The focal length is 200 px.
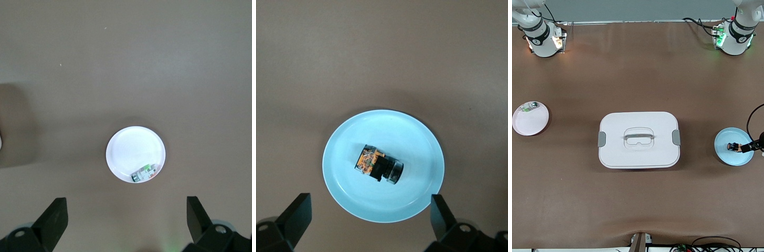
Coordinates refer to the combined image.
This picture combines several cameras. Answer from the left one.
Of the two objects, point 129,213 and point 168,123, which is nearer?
point 168,123

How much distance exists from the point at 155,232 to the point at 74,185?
323mm

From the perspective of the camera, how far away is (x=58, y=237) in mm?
134

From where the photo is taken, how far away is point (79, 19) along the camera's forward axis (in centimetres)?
57.9

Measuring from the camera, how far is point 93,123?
0.634 meters

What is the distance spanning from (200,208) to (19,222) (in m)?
0.767

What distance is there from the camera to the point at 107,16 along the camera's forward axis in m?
0.574

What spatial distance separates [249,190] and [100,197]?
0.502m

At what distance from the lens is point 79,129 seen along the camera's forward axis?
640 millimetres

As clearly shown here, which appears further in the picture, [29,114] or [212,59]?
[29,114]

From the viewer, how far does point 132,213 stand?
68.6 centimetres

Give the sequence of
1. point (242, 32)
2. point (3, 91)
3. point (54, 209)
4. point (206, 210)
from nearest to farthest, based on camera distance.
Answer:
1. point (54, 209)
2. point (242, 32)
3. point (3, 91)
4. point (206, 210)

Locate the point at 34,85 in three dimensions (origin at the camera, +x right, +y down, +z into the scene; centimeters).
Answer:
(-27.1, -12.1, 62.0)

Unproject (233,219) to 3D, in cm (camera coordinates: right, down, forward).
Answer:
(37.3, 32.6, 67.5)

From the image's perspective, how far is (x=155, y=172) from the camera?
24.81 inches

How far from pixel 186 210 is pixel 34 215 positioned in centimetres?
51.3

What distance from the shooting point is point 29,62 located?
60.8 cm
